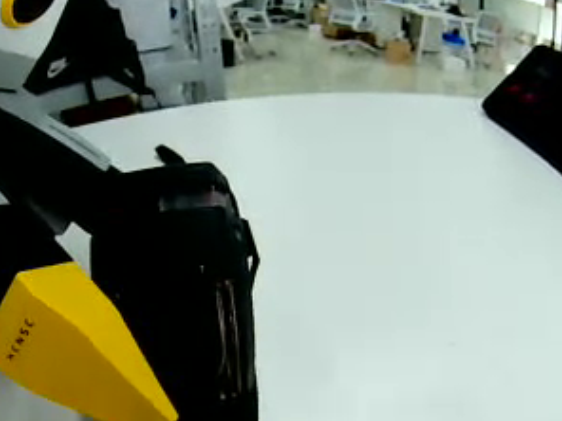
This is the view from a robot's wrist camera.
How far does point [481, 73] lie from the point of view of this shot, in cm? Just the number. 372.1
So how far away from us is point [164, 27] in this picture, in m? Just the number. 1.033
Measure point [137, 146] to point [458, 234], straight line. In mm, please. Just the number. 289
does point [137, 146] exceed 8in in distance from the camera Yes.
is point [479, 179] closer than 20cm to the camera No.
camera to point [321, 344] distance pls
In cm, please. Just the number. 17.1
